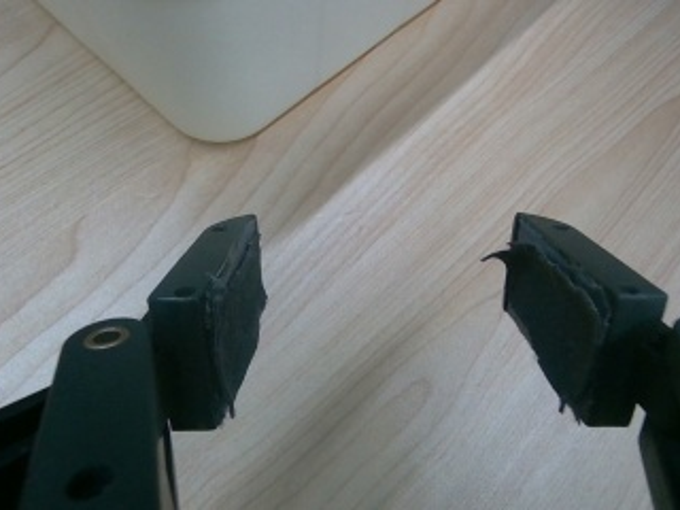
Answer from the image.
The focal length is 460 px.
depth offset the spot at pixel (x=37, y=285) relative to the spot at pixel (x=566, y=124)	-4.0 cm
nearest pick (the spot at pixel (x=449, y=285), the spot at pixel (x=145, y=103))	the spot at pixel (x=449, y=285)
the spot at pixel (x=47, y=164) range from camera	18.4 cm
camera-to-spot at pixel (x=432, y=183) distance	18.8 cm
